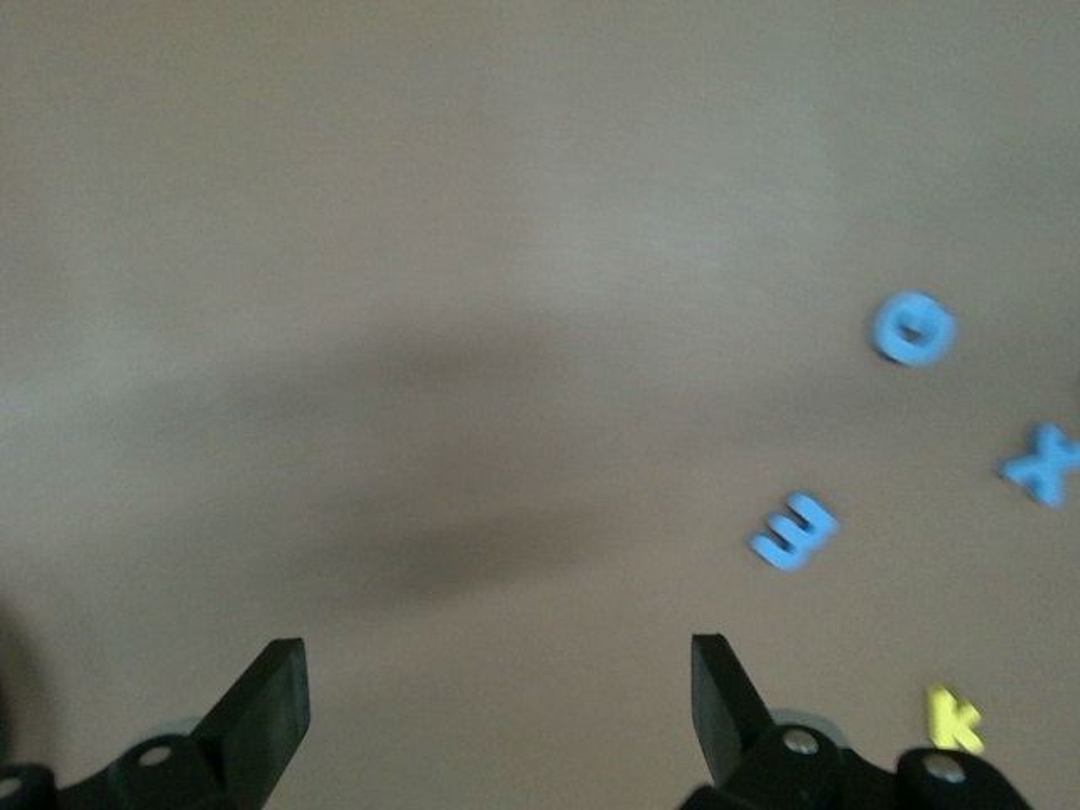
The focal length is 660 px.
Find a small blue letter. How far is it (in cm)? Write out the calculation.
Pixel: (913, 328)
Edge pixels: (880, 312), (949, 347)
Apparent size = √((949 - 880)² + (347 - 312)²) = 77 px
Real size ≈ 3.7 cm
Depth = focal length × real size / apparent size = 660 × 3.7 / 77 = 31.7 cm
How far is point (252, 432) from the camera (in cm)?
32.1
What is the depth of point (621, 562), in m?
0.328
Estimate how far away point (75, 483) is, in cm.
32.7
